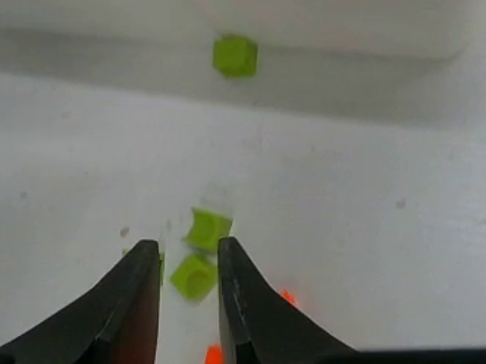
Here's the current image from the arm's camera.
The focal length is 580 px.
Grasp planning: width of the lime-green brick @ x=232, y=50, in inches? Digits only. 0.8
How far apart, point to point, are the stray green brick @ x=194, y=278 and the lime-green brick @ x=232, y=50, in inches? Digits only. 4.1
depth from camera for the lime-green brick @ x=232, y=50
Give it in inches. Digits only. 10.4
